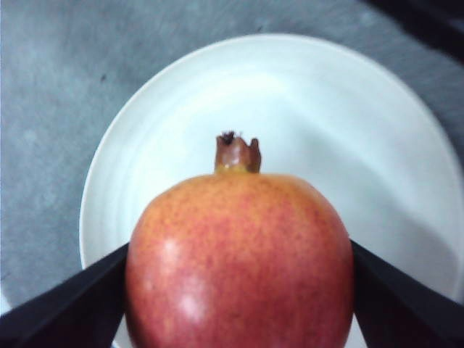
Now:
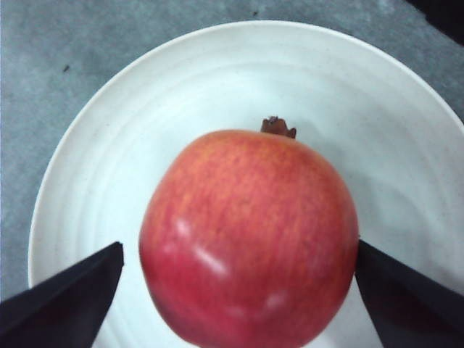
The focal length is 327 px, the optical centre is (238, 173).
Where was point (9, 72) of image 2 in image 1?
[55, 82]
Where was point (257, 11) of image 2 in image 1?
[261, 27]
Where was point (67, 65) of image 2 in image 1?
[104, 75]
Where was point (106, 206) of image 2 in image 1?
[140, 190]
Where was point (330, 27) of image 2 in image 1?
[322, 37]
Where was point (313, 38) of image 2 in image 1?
[306, 48]
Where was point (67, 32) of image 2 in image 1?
[103, 47]
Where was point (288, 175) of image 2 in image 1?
moved
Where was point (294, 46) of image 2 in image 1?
[291, 54]
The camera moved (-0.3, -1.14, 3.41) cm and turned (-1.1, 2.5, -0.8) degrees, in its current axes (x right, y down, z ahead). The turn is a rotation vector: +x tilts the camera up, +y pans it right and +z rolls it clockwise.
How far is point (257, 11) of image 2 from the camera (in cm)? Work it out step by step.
Match in image 1: (261, 27)
Lens distortion: small
Without the rotation = (261, 27) rotated by (1.1, -2.5, 0.8) degrees = (249, 20)
Parallax in y = 20 - 11 = 9 px, too small to triangulate
Estimated depth: about 18.1 cm
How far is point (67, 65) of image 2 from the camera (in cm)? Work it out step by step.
Match in image 1: (104, 75)
Lens distortion: small
Without the rotation = (104, 75) rotated by (1.1, -2.5, 0.8) degrees = (88, 64)
Parallax in x = 88 - 67 = 21 px
Pixels from centre = 88 - 238 = -150 px
Depth = (focal length * move right - pixels from centre * move ahead) / parallax = (327 * (-0.3) - (-150) * 3.41) / 21 = (-98.1 - (-511.5)) / 21 = 413.4 / 21 = 19.7 cm
